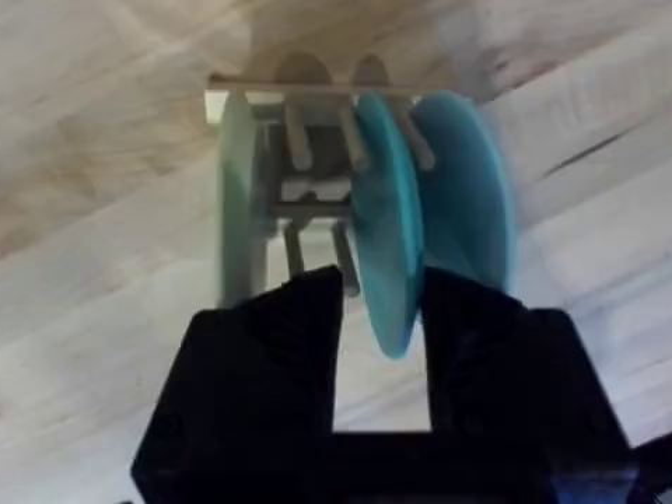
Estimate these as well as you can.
Query: From where this photo was taken, how far away is the spot at (660, 382), in cm? Answer in JSON.
Result: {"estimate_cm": 42.2}
Query: Does the spot at (518, 97) appear deeper in the image than the spot at (46, 394)? Answer in JSON.
Result: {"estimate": false}
Query: how far the spot at (660, 382) from the spot at (9, 336)
Report lengths in cm. Answer in JSON.
Result: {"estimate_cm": 48.5}
Query: Measure the spot at (651, 42) to the spot at (46, 394), straight line. Report lengths in cm. Answer in JSON.
Result: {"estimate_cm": 41.2}
Query: Which sits in front relative to the camera, the spot at (651, 42) or the spot at (629, 170)? Answer in JSON.
Result: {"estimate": "spot at (651, 42)"}
